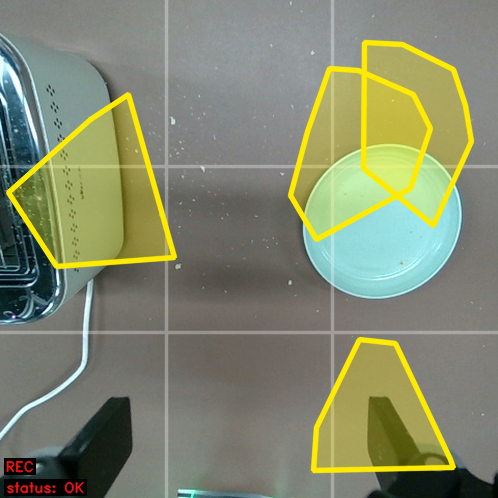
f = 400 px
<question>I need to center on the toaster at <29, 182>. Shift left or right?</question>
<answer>left</answer>
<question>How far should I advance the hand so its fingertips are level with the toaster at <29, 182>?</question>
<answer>165 mm</answer>
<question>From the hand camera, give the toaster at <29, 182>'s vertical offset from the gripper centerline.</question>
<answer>up 105 mm</answer>
